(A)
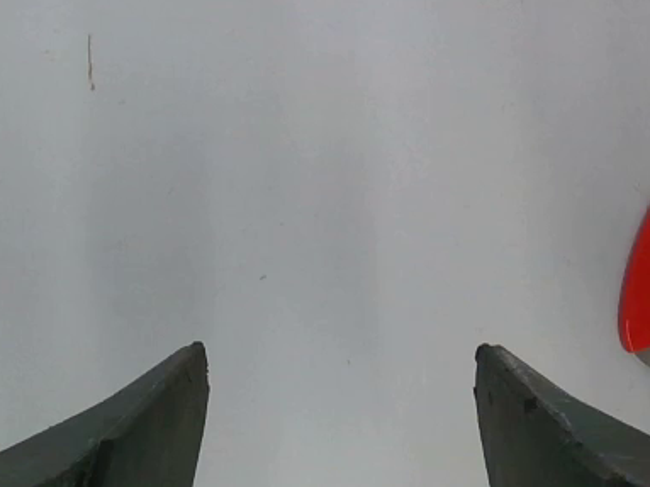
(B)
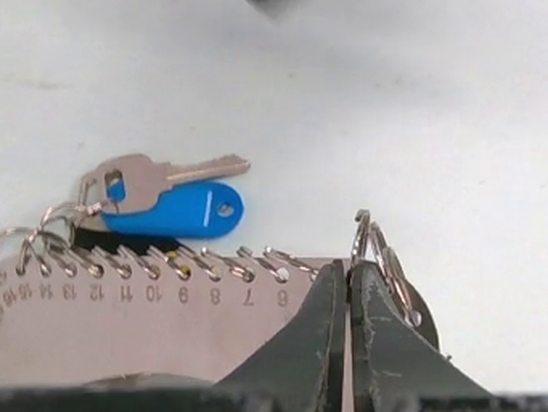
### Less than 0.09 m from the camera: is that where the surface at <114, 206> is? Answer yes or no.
No.

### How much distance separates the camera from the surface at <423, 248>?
Around 0.217 m.

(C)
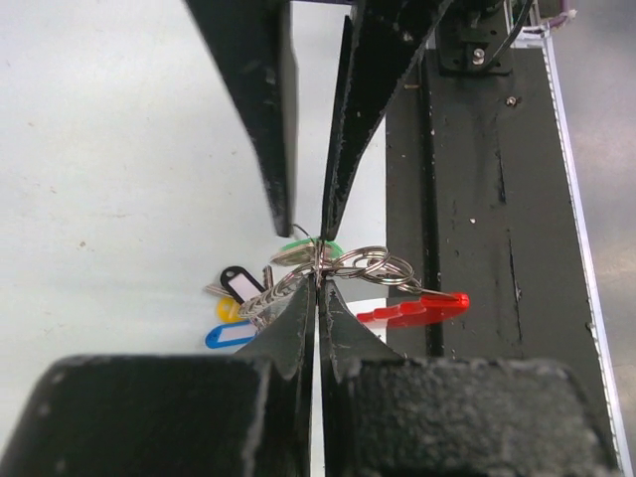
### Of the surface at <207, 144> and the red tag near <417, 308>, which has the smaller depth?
The red tag near <417, 308>.

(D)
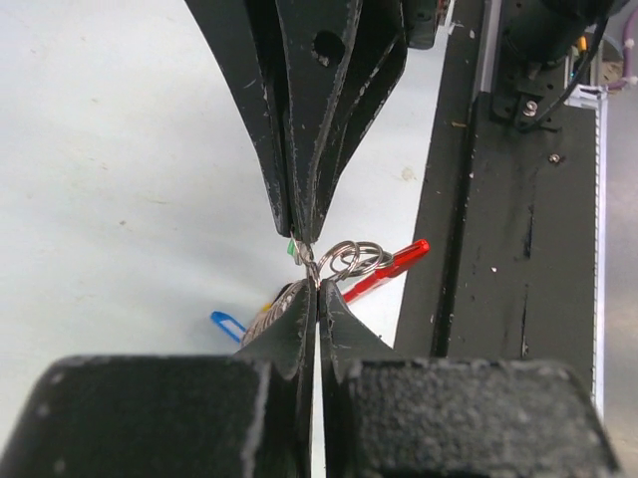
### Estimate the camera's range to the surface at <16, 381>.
Around 0.291 m.

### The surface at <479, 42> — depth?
Around 0.432 m.

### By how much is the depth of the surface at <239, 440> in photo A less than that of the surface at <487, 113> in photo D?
0.084 m.

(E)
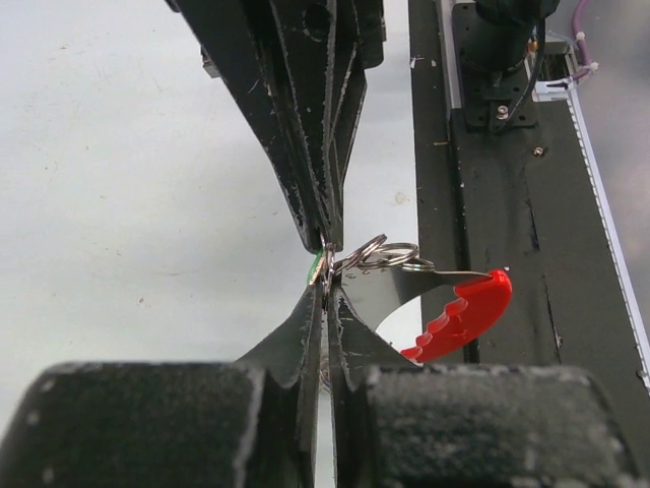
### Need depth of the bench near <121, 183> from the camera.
Around 0.417 m.

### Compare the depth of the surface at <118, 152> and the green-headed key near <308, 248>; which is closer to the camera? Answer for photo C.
The green-headed key near <308, 248>.

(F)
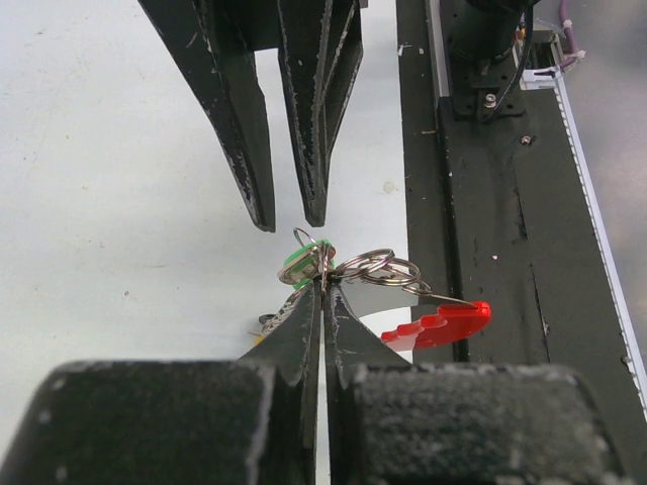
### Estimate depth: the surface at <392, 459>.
Around 0.030 m.

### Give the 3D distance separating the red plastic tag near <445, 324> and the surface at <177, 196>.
Around 0.298 m.

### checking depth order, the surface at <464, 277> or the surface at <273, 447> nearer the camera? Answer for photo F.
The surface at <273, 447>.

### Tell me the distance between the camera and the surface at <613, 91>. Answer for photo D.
Around 0.399 m.

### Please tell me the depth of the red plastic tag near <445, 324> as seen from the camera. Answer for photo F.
Around 0.185 m.

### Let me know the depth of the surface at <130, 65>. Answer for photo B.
Around 0.248 m.

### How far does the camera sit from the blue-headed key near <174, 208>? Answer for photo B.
Around 0.221 m.

